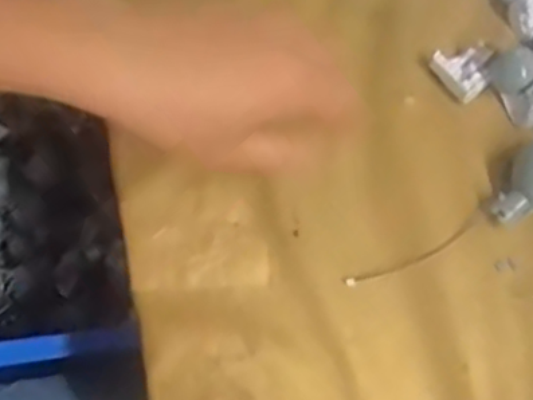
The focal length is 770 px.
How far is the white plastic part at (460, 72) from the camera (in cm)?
42.7
